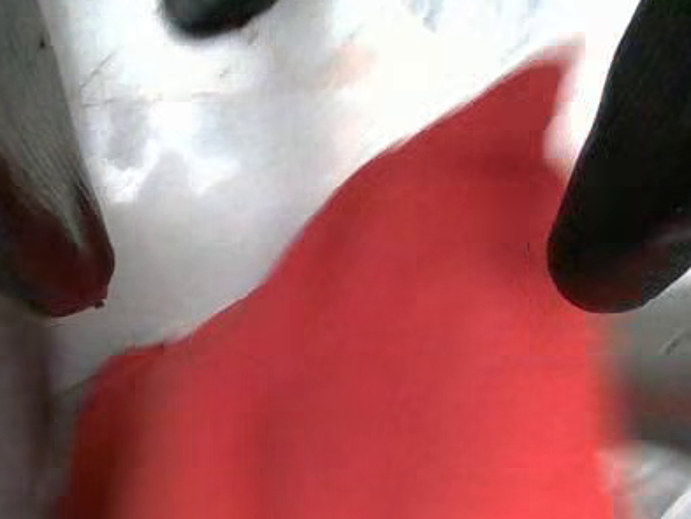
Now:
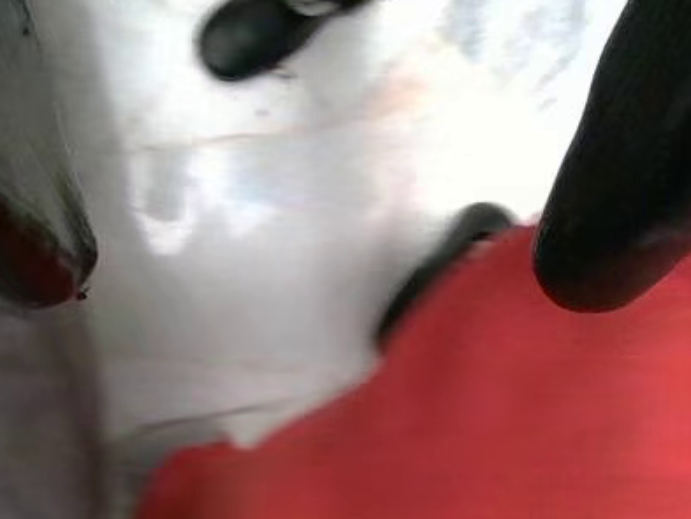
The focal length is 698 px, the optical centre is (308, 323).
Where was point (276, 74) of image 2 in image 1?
[240, 36]
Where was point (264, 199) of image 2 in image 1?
[224, 158]
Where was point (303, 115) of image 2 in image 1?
[265, 78]
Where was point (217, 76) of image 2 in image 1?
[181, 33]
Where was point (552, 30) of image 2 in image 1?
[515, 8]
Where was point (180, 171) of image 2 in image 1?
[141, 125]
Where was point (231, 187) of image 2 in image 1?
[192, 143]
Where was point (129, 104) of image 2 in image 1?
[93, 56]
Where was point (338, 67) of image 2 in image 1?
[302, 32]
